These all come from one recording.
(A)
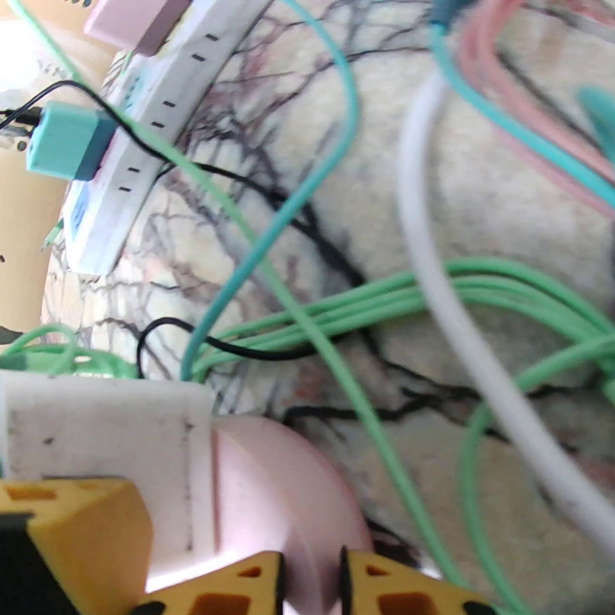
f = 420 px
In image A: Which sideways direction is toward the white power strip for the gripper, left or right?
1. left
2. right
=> 1
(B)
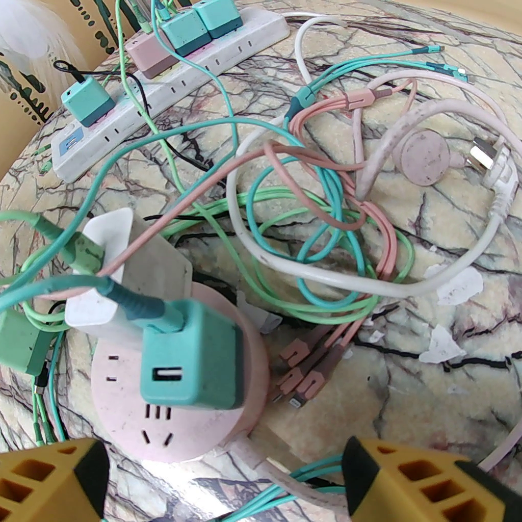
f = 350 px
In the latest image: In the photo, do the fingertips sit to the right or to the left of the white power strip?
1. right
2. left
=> 1
